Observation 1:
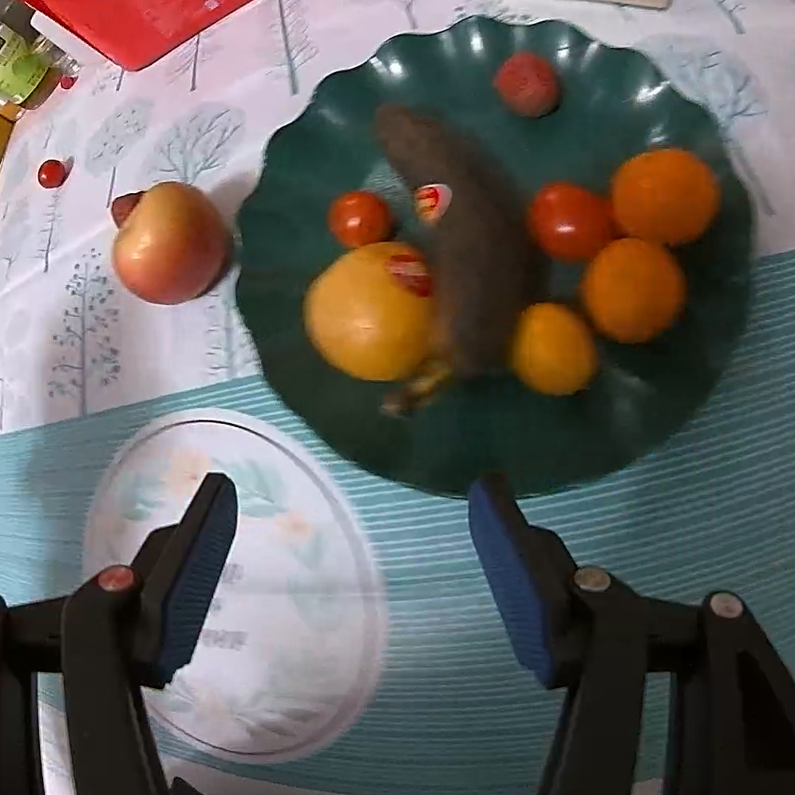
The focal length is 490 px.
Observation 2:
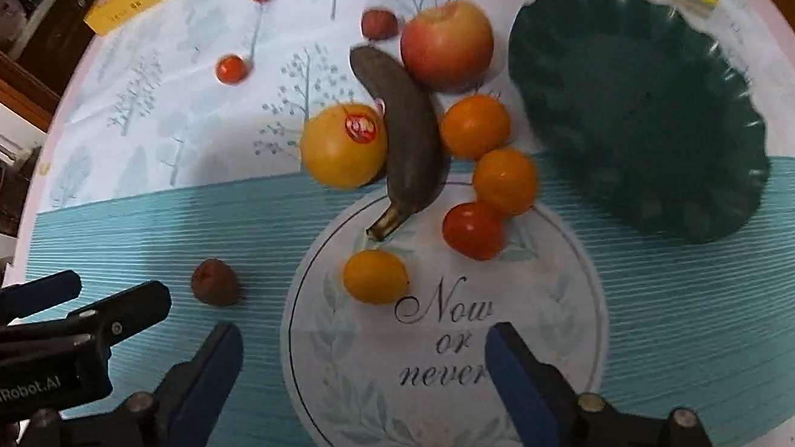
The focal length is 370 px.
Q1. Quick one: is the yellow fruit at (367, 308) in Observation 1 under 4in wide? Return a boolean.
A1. True

